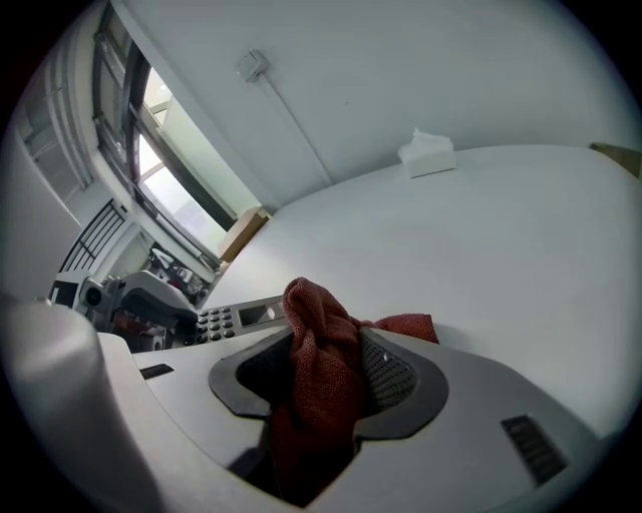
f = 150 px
Input: What's the camera depth reading for the small white tissue box at (x=426, y=152)? Answer in a sentence.
Output: It's about 21.4 cm away.
Input: Guess how far point (x=227, y=213) is from the lens. Tell me briefly.
Output: Close to 129.8 cm.
Input: Are the camera and the bunched red cloth at (x=322, y=366) less than 14 cm apart? Answer yes or no.
Output: yes
Input: How far away from the viewer does point (x=401, y=141) sit? Answer in a sentence.
Output: It's about 34.8 cm away.
Input: Where along the depth axis is point (x=234, y=227), counting from the camera? Tell me briefly.
Output: Approximately 67.4 cm.
Input: 100 cm — is point (x=304, y=187) closer than that to the camera? Answer yes or no.
Output: yes
